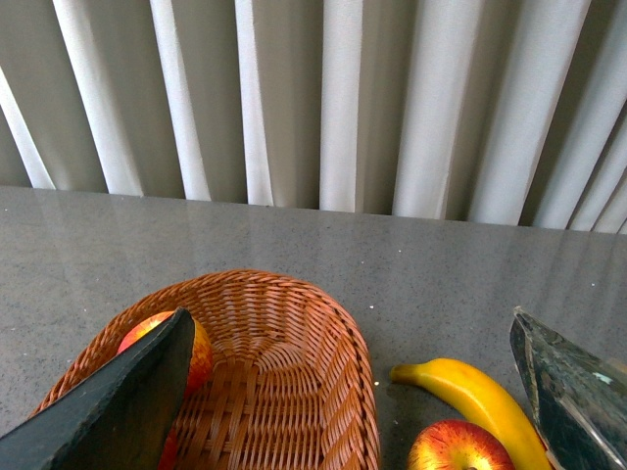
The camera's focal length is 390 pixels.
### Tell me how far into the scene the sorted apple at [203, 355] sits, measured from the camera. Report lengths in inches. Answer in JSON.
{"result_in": 12.6}

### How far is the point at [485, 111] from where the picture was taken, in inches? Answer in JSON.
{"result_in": 23.5}

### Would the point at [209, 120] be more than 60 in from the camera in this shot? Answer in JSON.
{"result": false}

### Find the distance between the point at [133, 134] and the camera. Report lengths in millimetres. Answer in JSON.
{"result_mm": 663}

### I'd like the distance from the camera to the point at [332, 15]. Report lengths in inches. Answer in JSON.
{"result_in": 20.1}

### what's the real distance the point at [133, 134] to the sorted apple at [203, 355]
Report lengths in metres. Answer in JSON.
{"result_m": 0.490}

